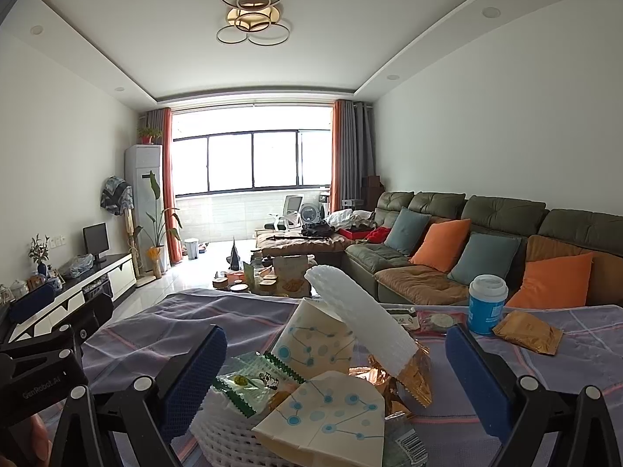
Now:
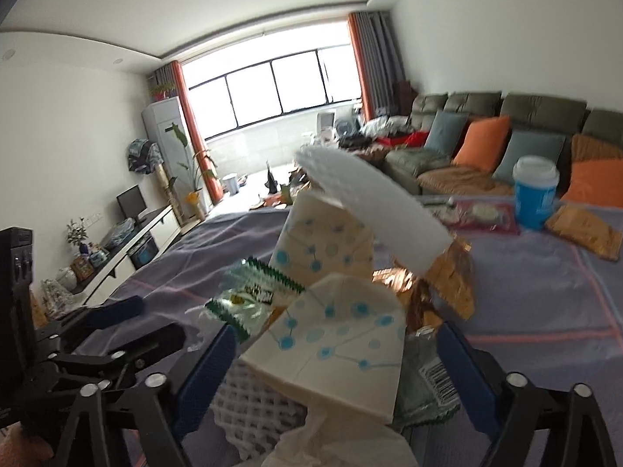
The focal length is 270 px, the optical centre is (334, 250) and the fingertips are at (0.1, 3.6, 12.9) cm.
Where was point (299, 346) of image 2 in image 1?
[304, 423]
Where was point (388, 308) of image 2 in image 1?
[373, 398]
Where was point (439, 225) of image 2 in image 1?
[408, 337]
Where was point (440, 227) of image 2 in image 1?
[409, 338]
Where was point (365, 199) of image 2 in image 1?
[361, 319]
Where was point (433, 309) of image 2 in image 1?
[399, 399]
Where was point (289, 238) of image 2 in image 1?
[293, 339]
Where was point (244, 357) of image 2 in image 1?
[258, 429]
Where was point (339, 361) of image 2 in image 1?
[341, 434]
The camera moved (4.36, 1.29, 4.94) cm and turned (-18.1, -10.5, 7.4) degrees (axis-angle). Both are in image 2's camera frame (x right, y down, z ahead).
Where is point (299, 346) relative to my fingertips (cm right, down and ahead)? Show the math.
In image 1: (304, 423)
Lens distortion: significant, but it mostly cancels in the depth
Corrected for the turn = (304, 423) rotated by (18.1, 10.5, -7.4) degrees = (369, 319)
Shift in x = 369 - 299 = 70 px
Pixels from centre = 369 - 334 = 35 px
Depth = (focal length * move right - pixels from centre * move ahead) / shift = (270 * 4.36 - 35 * 4.94) / 70 = (1177.2 - 172.9) / 70 = 1004.3 / 70 = 14.3 cm
Right of the camera ~ -2.0 cm
Down from the camera ~ 5.5 cm
Offset = (right, down, depth) - fingertips = (-2.0, 5.5, 14.3) - (0.1, 3.6, 12.9) = (-2.1, 1.9, 1.4) cm
Between the fingers? no
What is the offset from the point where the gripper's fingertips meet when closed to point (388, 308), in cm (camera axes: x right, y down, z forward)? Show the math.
In image 1: (373, 398)
Lens distortion: too large to triangulate
Estimated depth ~ 14.0 cm
Right of the camera = (x - centre x) * depth / focal length = (388 - 334) * 14.0 / 270 = 2.8 cm
Down from the camera = (y - centre y) * depth / focal length = (308 - 250) * 14.0 / 270 = 3.0 cm
Offset = (right, down, depth) - fingertips = (2.8, 3.0, 14.0) - (0.1, 3.6, 12.9) = (2.7, -0.6, 1.1) cm
Between the fingers? maybe
